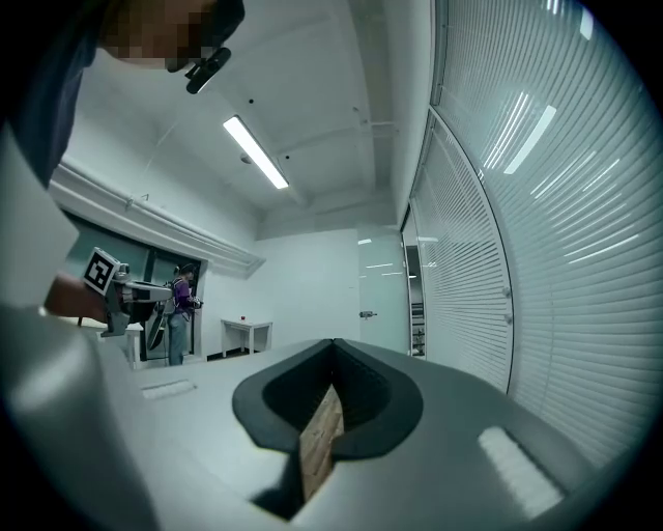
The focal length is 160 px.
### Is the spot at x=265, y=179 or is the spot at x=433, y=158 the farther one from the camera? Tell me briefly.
The spot at x=265, y=179 lies farther out.

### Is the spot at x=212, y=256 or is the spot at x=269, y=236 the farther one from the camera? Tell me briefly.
The spot at x=269, y=236 lies farther out.

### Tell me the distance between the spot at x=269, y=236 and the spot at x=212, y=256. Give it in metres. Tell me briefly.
That's roughly 1.33 metres.

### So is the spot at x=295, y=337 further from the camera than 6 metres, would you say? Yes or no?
no

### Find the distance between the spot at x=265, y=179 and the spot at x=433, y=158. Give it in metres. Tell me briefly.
My estimate is 2.82 metres.

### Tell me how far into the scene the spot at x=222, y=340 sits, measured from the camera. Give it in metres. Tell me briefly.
The spot at x=222, y=340 sits about 2.48 metres away.

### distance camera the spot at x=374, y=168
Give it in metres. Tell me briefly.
Somewhere near 2.39 metres.

